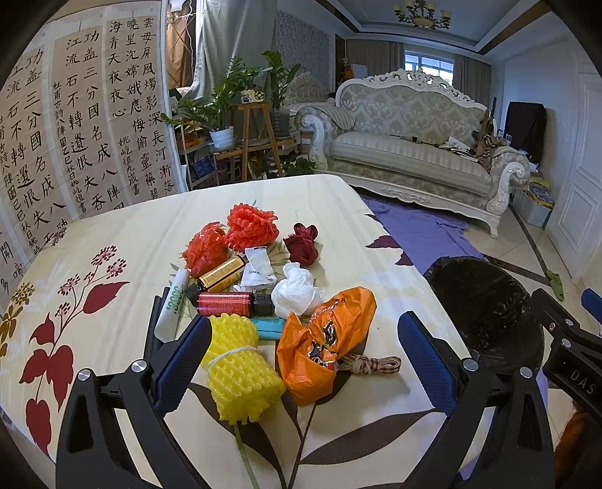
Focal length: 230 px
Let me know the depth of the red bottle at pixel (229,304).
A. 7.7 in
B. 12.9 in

A

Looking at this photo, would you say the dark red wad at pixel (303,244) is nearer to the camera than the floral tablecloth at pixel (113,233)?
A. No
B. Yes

B

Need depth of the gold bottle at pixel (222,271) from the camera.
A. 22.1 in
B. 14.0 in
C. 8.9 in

C

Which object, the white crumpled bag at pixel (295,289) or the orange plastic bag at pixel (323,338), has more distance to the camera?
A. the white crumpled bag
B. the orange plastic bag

A

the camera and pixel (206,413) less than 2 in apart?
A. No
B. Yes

A

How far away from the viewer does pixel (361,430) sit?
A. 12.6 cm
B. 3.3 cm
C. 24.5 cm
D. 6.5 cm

A

